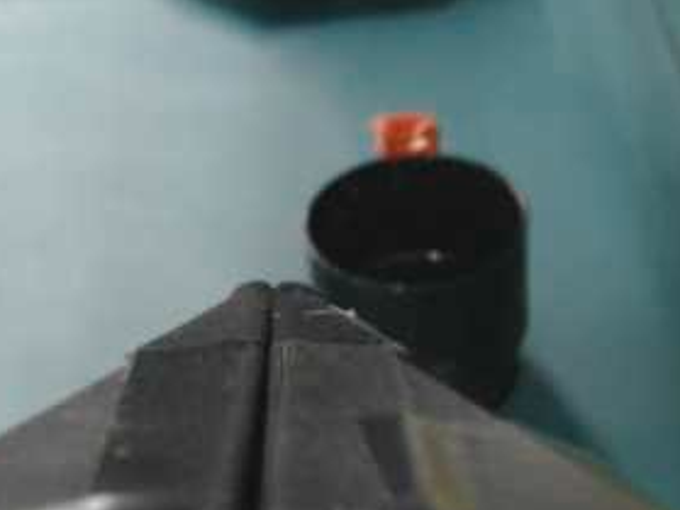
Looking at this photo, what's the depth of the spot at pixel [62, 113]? 69.2 centimeters.
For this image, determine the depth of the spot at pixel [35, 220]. 62.4 centimeters.
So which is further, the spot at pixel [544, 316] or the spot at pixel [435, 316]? The spot at pixel [544, 316].
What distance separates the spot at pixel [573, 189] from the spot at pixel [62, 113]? 23.6 centimeters.
